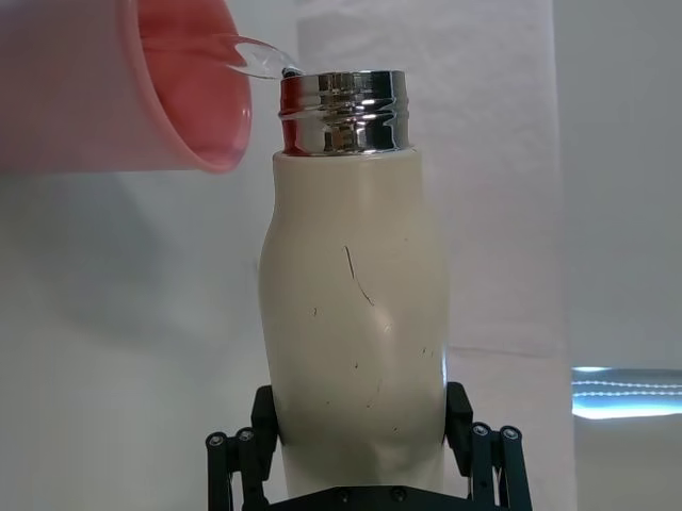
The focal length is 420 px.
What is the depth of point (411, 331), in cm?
13.2
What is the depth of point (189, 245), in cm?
26.4
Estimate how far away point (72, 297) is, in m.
0.177
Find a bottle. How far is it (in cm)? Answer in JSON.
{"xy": [354, 284], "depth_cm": 12.4}
